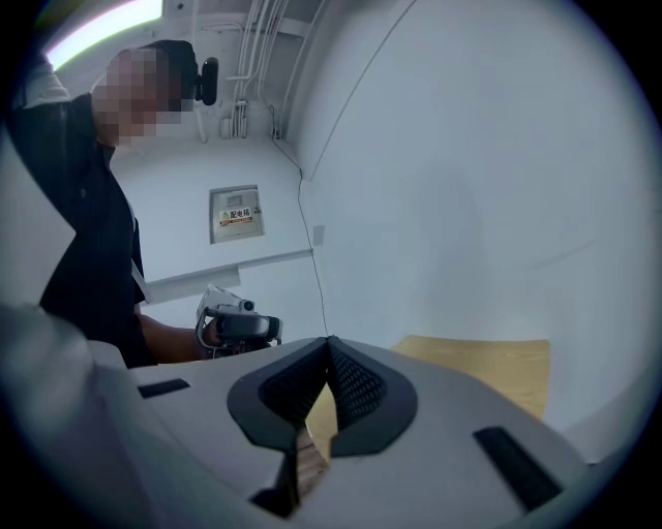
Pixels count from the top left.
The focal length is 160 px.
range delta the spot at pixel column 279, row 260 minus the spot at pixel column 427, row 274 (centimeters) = 69
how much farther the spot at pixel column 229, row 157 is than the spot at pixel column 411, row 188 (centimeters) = 71
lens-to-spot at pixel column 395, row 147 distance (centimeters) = 58
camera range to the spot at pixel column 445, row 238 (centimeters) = 50
